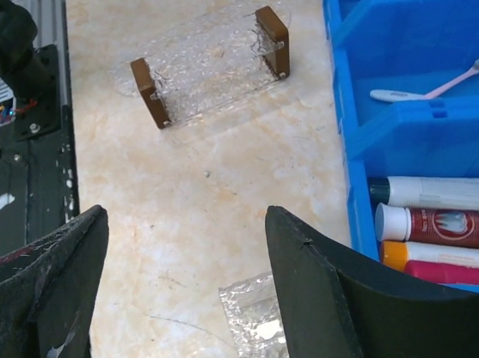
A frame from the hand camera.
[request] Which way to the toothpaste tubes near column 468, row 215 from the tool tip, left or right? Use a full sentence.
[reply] Relative to the gripper, the toothpaste tubes near column 468, row 215 is on the right.
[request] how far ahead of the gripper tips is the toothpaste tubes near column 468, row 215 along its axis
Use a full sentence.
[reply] Measured along the approach axis, the fingertips are short of the toothpaste tubes near column 468, row 215 by 9.2 centimeters.
